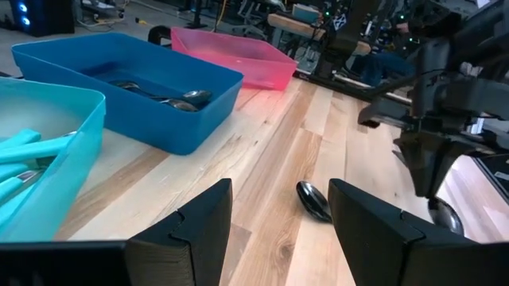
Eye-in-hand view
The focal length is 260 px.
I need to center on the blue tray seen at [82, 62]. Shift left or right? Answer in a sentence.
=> Aligning the TCP with the blue tray seen at [82, 62] requires a shift to the left.
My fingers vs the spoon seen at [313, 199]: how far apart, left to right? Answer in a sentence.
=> The side offset from the fingertips to the spoon seen at [313, 199] works out to 2.1 inches right.
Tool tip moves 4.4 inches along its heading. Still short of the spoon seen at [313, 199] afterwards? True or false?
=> true
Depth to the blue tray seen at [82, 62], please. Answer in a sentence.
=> The distance from the camera to the blue tray seen at [82, 62] is 15.7 inches.
